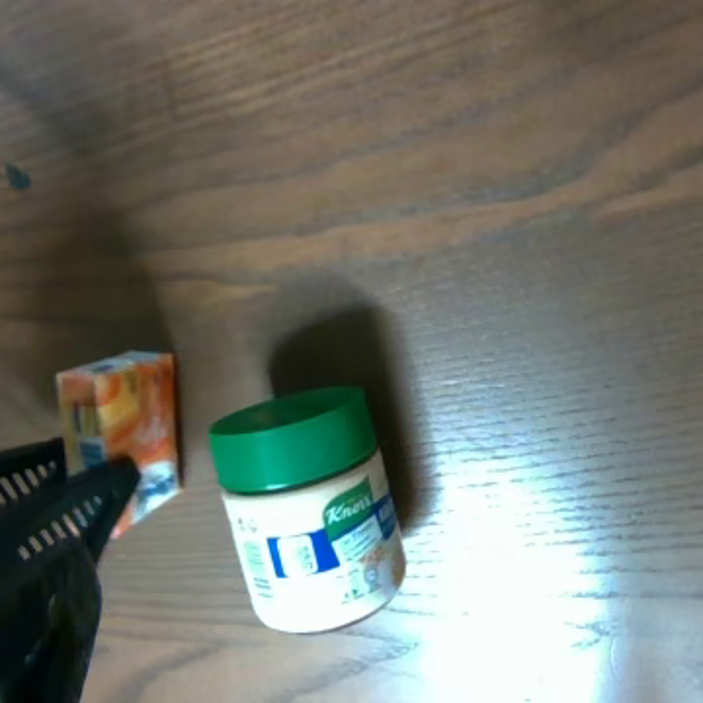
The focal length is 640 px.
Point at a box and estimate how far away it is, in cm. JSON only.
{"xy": [118, 391], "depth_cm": 27.5}
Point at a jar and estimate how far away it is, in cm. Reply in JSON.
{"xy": [295, 452], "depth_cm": 23.1}
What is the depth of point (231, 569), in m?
0.33
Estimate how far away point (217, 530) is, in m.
0.32
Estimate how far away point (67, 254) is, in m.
0.32
